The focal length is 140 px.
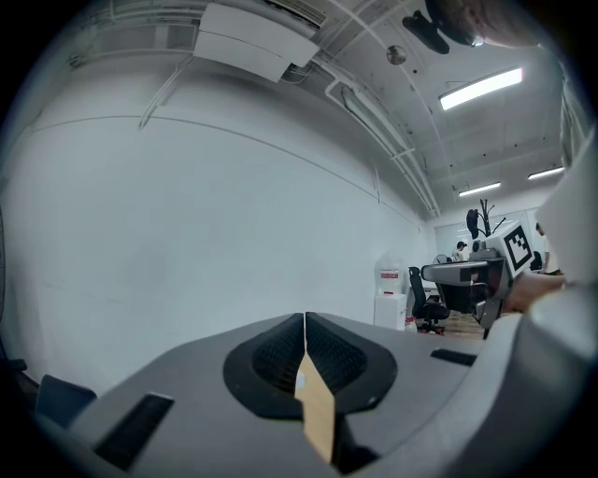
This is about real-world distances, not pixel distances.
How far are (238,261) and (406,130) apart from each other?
3849 millimetres

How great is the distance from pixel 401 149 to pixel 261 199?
2.19 m

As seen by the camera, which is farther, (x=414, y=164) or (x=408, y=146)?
(x=414, y=164)

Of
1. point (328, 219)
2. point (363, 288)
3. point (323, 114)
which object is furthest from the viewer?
point (323, 114)

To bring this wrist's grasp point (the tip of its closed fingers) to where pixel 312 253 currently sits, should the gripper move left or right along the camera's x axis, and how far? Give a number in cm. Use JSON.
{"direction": "right", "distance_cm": 8.3}

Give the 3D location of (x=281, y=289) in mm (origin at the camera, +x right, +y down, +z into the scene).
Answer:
(-128, 333, 908)

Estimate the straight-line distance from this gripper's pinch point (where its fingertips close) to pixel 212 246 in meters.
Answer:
0.79

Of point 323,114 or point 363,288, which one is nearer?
point 363,288

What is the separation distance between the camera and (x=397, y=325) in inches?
49.41

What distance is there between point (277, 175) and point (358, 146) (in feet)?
5.66

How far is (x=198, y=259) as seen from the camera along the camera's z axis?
26.18 inches

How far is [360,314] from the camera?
1.33 m

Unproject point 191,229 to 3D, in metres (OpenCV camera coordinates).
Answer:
(-0.604, -0.062, 0.661)

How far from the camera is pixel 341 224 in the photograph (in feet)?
4.39

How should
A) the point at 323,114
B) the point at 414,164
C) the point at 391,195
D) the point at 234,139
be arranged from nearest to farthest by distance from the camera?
the point at 234,139, the point at 323,114, the point at 414,164, the point at 391,195

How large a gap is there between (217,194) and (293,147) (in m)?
0.83

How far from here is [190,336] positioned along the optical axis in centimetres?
56.0

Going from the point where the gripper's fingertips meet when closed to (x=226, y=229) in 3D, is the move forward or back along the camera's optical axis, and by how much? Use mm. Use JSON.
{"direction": "forward", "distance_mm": 662}

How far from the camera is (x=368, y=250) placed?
5.088ft

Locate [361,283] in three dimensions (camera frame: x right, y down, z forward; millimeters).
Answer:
(639, 458, 1396)

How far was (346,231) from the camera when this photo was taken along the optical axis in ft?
4.46

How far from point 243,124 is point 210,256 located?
1.05 meters

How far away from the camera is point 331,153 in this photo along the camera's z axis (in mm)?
1450

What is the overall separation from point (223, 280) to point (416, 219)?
4433 millimetres

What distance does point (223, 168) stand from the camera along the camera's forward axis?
2.614 ft

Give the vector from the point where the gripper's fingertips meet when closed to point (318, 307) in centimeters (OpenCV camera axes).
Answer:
(12.8, 48.1, 93.8)
